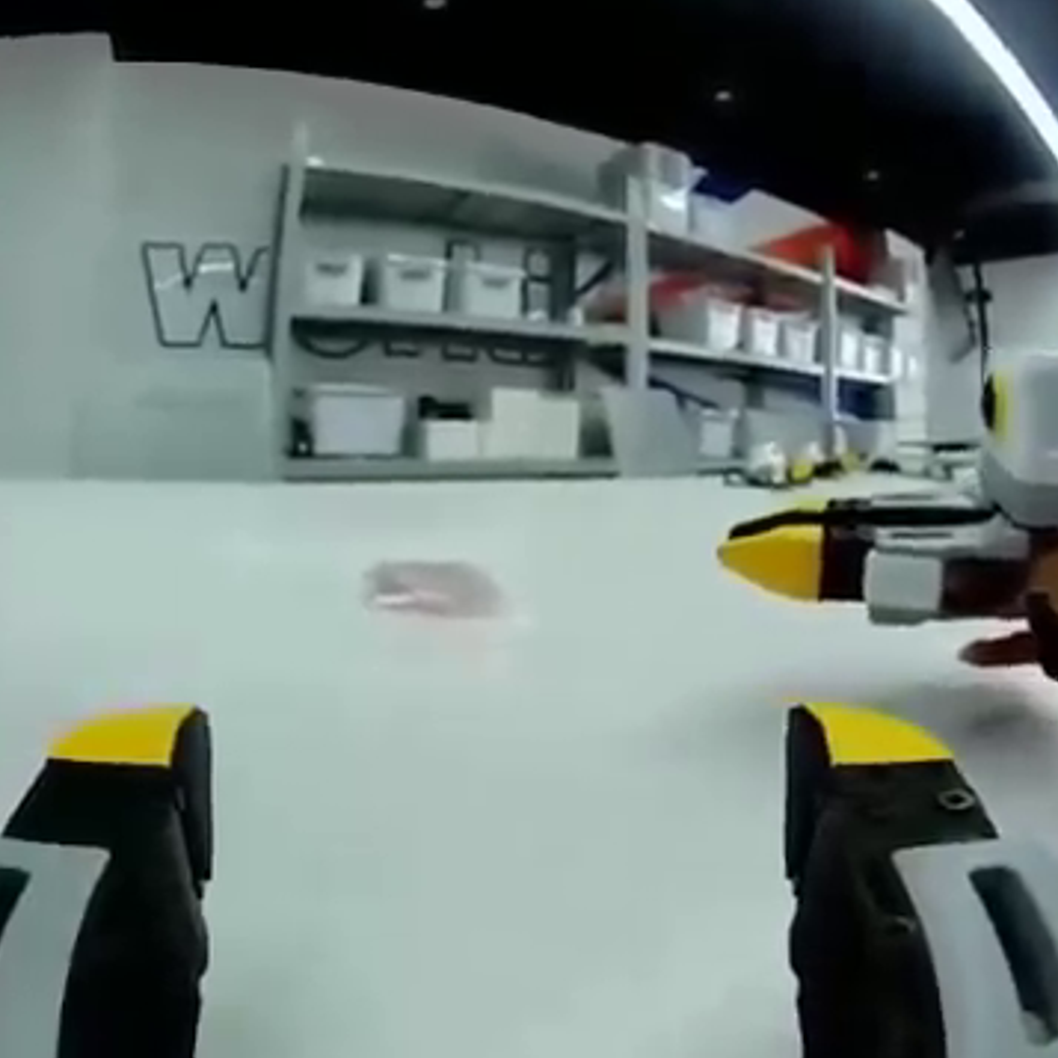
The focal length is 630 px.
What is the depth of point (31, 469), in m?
2.12
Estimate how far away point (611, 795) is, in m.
0.18
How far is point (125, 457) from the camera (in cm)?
119.4
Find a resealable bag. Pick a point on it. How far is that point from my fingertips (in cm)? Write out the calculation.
Where the fingertips would meet: at (484, 682), depth ≈ 12.4 cm
Resealable bag: at (434, 588), depth ≈ 42.4 cm
Forward = object depth − fingertip depth = 42.4 − 12.4 = 30.0 cm
Right of the fingertips ≈ -4.1 cm
Down from the fingertips ≈ 5.2 cm
Total distance = √(forward² + right² + down²) = √(30.0² + (-4.1)² + 5.2²) = 30.7 cm
